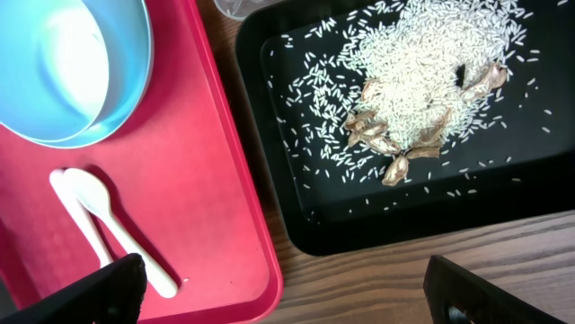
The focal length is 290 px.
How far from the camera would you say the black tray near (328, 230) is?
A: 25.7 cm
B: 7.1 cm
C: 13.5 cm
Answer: A
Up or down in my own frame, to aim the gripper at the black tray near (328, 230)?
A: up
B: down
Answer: B
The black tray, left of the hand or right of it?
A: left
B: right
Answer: B
